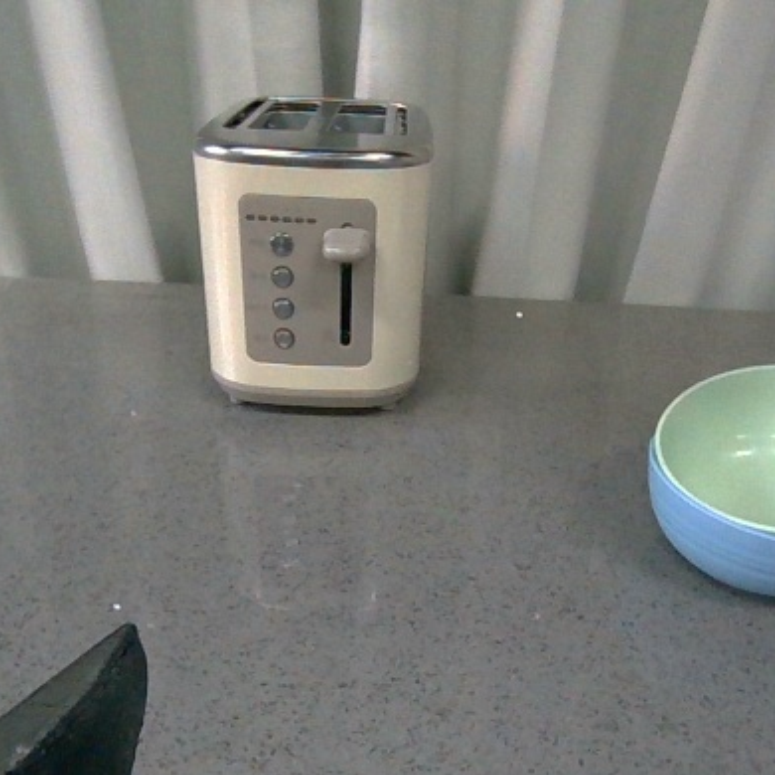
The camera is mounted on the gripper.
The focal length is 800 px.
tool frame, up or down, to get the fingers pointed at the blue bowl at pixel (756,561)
down
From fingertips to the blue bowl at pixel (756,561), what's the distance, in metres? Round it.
0.31
